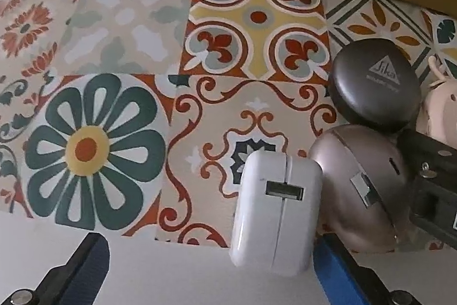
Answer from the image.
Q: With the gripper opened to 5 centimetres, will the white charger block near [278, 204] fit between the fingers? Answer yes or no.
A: yes
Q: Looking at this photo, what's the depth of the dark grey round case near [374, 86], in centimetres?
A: 13.0 centimetres from the camera.
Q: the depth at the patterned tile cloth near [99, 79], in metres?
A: 0.171 metres, roughly.
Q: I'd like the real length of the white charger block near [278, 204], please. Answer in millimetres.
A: Looks like 41 millimetres.
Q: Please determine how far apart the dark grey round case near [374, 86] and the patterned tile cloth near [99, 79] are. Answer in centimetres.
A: 15.3 centimetres or so.
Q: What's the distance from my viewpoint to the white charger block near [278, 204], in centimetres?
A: I'd estimate 9.9 centimetres.
